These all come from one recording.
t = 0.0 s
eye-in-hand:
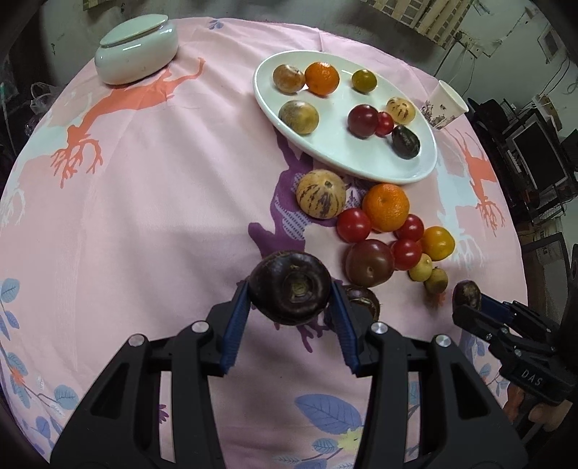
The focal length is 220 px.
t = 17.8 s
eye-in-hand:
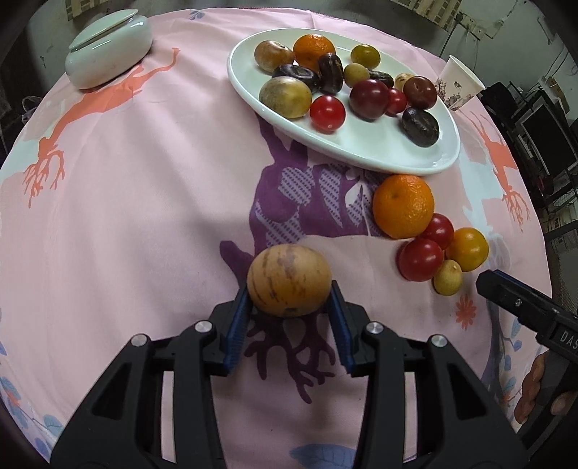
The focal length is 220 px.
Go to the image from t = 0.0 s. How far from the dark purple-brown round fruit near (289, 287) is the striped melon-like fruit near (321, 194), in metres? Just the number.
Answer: 0.084
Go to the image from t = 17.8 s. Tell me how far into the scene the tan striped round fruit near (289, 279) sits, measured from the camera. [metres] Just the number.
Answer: 0.094
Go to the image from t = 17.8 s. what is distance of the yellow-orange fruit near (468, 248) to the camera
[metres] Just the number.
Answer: 0.132
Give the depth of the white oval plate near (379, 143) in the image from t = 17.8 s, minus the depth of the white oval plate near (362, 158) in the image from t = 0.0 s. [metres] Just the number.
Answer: -0.051
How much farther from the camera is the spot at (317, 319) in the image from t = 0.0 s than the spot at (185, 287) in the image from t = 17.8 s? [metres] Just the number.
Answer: 0.047
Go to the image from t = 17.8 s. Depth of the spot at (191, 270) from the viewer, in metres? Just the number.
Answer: 0.120
